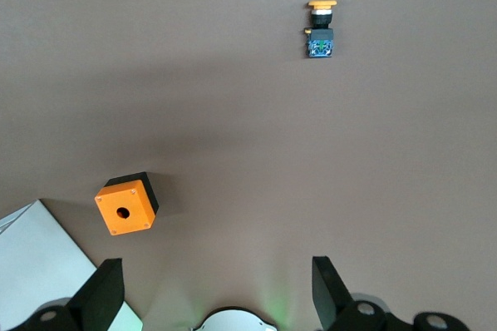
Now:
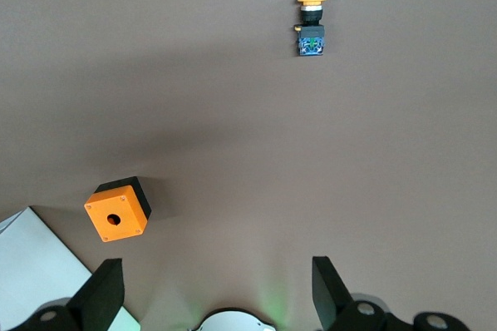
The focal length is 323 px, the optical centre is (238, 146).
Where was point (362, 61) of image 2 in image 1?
[369, 65]
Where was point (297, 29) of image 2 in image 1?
[308, 32]
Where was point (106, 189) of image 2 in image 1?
[116, 183]
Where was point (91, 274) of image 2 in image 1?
[93, 271]
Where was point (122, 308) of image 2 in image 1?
[125, 306]
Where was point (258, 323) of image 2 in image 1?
[260, 323]
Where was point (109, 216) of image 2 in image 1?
[118, 209]
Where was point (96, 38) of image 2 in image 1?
[113, 36]
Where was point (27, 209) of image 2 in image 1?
[36, 201]
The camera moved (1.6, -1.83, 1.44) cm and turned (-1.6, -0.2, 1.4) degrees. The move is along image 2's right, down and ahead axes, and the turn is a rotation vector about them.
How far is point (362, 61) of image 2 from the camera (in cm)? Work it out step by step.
Same point in image 1: (369, 65)
Lens distortion: small
With the camera's turn undone = (369, 65) rotated by (1.6, 0.2, -1.4) degrees = (369, 52)
Shift in y = 52 − 61 = -9 px, too small to triangulate
Depth ≈ 48.1 cm
